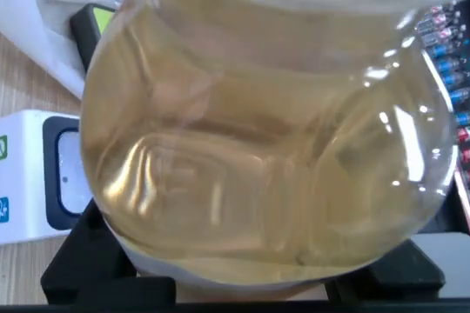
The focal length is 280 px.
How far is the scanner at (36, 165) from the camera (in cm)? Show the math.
True span ≈ 8.9 cm
Endpoints: (33, 110), (40, 238)
Span in the image = sqrt((40 - 33)^2 + (238 - 110)^2) = 128 px
Distance from the camera = focal length * true span / span in the image = 280 * 8.9 / 128 = 19.5 cm
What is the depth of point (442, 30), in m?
1.259
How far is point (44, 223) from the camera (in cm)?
18.7
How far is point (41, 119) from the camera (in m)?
0.201
